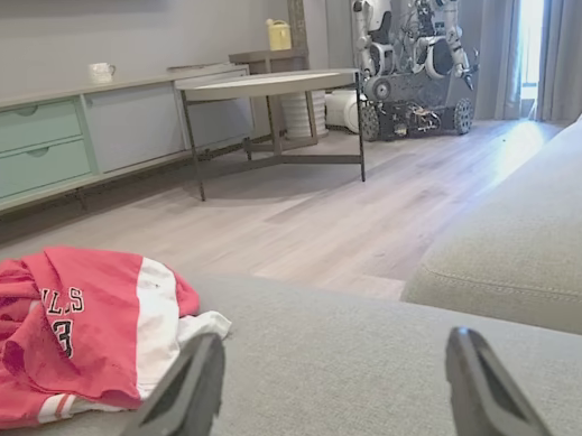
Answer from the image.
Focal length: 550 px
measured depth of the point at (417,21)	352.0 centimetres
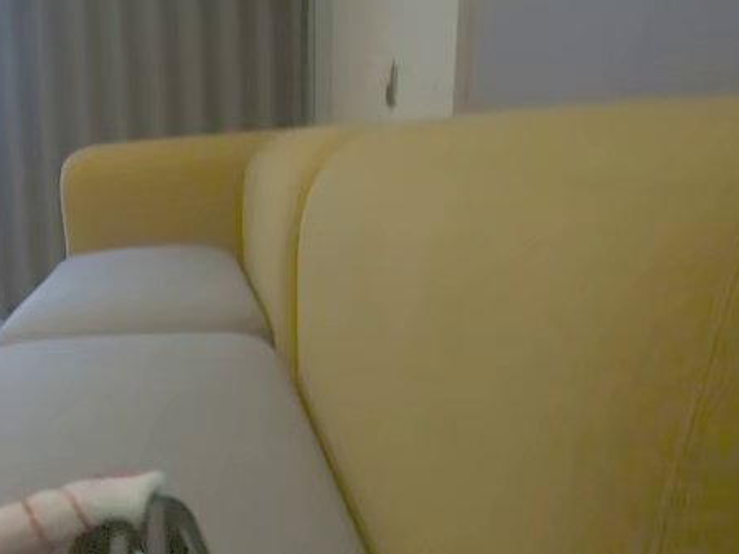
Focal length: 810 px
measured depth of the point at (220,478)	76.9 centimetres
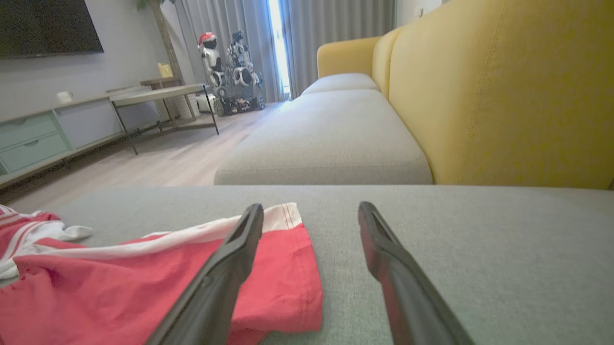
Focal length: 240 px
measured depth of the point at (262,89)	339.9 centimetres
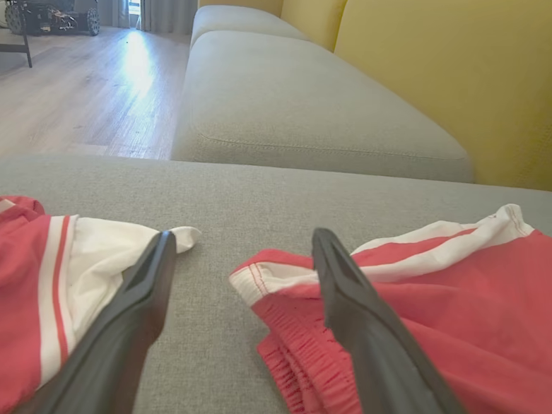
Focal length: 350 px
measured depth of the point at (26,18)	242.6 centimetres
